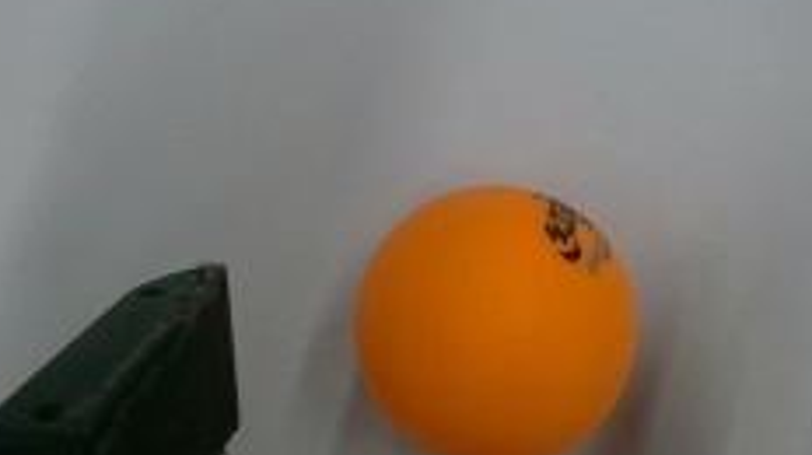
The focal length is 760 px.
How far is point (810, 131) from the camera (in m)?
0.14
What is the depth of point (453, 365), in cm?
10.0
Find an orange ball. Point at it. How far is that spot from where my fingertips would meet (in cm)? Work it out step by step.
Where the fingertips would meet: at (526, 309), depth ≈ 11.4 cm
Orange ball: at (502, 323), depth ≈ 10.0 cm
Ahead = object depth − fingertip depth = 10.0 − 11.4 = -1.4 cm
Right of the fingertips ≈ -0.4 cm
Down from the fingertips ≈ 0.1 cm
Straight-line distance = √(ahead² + right² + down²) = √((-1.4)² + (-0.4)² + 0.1²) = 1.5 cm
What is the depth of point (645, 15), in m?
0.14
